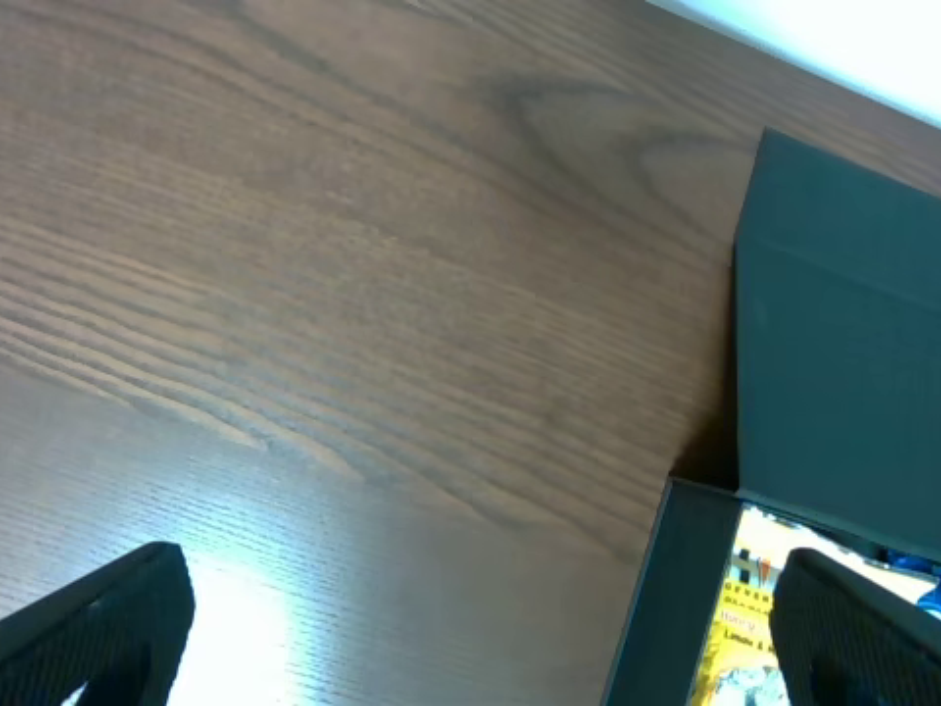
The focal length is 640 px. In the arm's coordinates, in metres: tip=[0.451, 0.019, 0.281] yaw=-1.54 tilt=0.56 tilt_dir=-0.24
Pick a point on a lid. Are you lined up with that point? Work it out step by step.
Lid: at (879, 450)
Going straight down, the gripper lands at: (395, 449)
Offset right in the picture: about 0.275 m
Offset up in the picture: about 0.003 m
Picture right, in the arm's axes = (cos(yaw), sin(yaw)) = (cos(-1.54), sin(-1.54)) = (0.031, -1.000)
Picture up, in the arm's axes = (-sin(yaw), cos(yaw)) = (1.000, 0.031)
Move = offset right * picture right + offset up * picture up = 0.275 * (0.031, -1.000) + 0.003 * (1.000, 0.031) = (0.012, -0.275) m
Goal = tip + move = (0.451, 0.019) + (0.012, -0.275) = (0.463, -0.256) m
Length of the move = sqrt(0.012^2 + (-0.275)^2) = 0.275 m
Lined up (within 0.02 m)? 0.275 >= 0.02, so no
